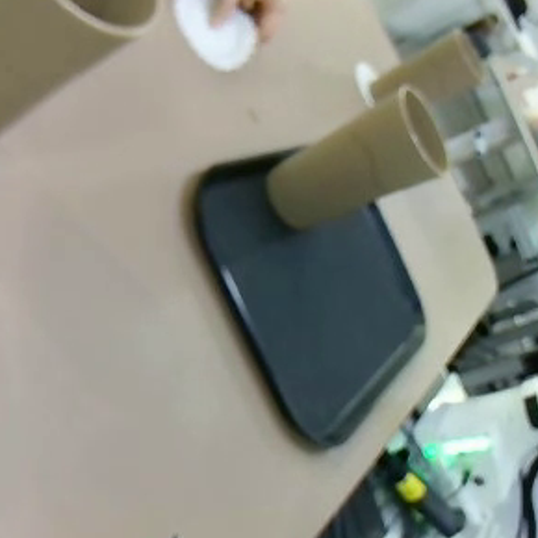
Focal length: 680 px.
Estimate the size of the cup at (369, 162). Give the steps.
Real size ≈ 17.0 cm
Opposite edges: (280, 218), (435, 123)
Apparent size = sqrt((435 - 280)^2 + (218 - 123)^2) = 182 px
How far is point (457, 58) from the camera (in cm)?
89.4
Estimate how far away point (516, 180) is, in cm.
251.9
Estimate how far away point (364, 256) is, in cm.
75.8
